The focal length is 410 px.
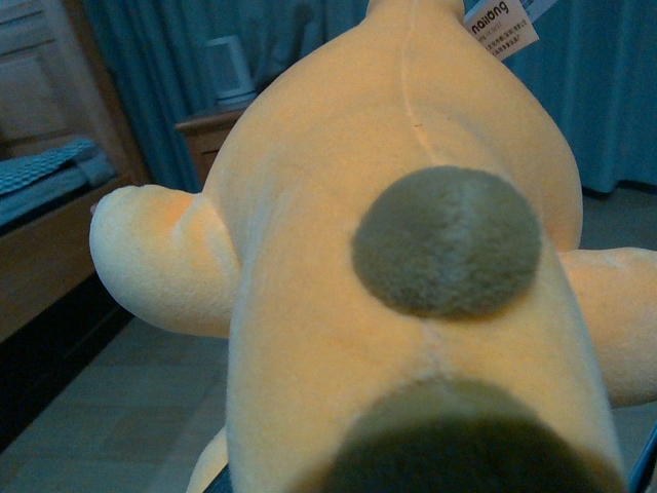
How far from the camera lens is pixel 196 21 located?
1.260 m

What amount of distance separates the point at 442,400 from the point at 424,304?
0.052 ft

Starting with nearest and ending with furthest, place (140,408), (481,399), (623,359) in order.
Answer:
(481,399) < (623,359) < (140,408)

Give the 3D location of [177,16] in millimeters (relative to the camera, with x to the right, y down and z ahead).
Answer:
(-471, -729, 1260)

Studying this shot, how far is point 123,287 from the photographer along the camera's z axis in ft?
0.362

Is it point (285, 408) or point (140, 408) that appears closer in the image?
point (285, 408)

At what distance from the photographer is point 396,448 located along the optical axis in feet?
0.215

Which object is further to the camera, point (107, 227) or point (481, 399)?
point (107, 227)

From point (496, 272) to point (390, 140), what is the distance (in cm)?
3.1

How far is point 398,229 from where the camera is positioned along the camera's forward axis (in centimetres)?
7.6

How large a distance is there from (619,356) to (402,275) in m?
0.064

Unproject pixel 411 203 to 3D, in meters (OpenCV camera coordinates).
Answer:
(0.016, -0.009, 0.077)

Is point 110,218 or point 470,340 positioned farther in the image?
point 110,218

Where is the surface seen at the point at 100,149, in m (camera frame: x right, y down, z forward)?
(-0.723, -0.322, 1.283)

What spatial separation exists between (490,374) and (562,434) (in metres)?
0.014

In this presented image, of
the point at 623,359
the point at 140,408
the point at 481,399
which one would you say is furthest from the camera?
the point at 140,408

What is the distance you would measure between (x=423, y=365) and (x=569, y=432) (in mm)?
26

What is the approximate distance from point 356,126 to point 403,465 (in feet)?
0.202

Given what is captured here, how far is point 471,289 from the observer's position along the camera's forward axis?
2.71 inches

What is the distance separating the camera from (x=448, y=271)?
2.70 inches

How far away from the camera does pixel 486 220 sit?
0.232ft

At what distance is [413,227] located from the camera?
74mm

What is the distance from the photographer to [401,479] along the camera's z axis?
0.065m
